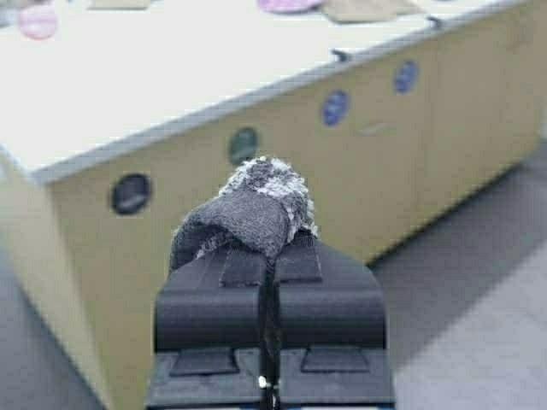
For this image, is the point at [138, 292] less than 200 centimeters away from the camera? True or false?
True.
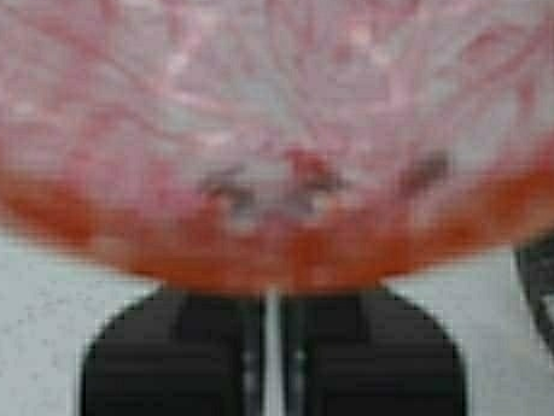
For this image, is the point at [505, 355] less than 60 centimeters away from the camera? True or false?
True.
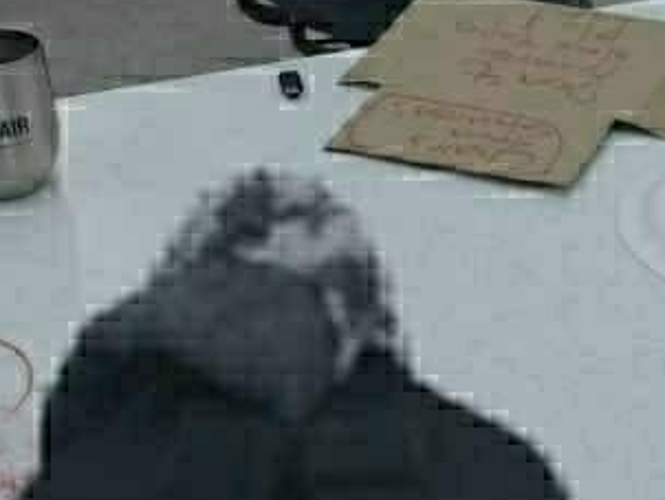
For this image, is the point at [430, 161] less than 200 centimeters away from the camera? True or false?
True.
